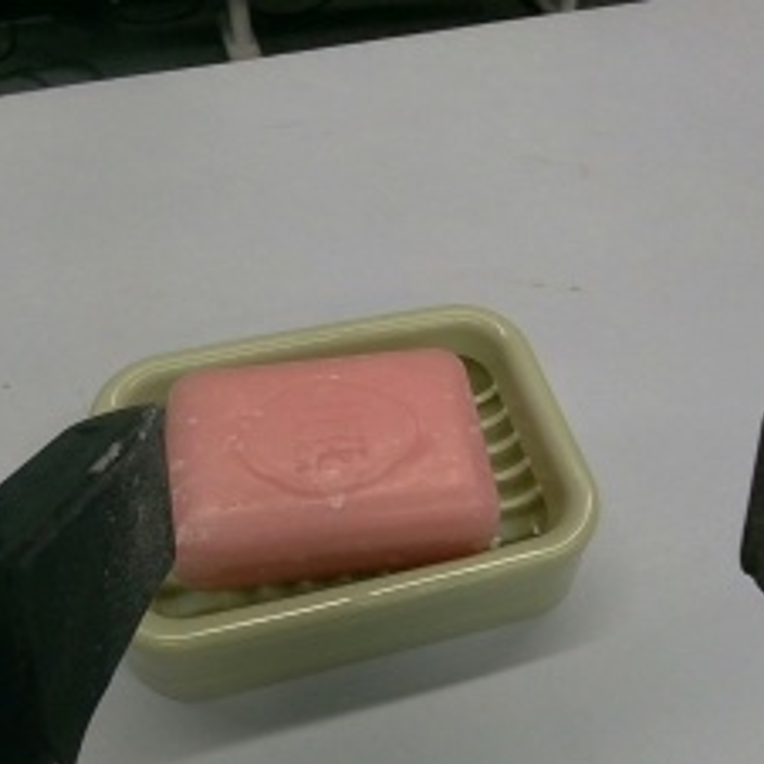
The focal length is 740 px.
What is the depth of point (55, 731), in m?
0.067
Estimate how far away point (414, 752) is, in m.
0.177
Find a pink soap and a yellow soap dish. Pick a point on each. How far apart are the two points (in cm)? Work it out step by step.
Pink soap: at (332, 481), depth: about 16.8 cm
Yellow soap dish: at (224, 643), depth: about 16.1 cm
Difference across the image: about 4.2 cm
Depth difference = 16.8 - 16.1 = 0.7 cm
Total distance = sqrt(difference across the image^2 + depth difference^2) = sqrt(4.2^2 + 0.7^2) = 4.3 cm
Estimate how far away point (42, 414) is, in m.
0.229
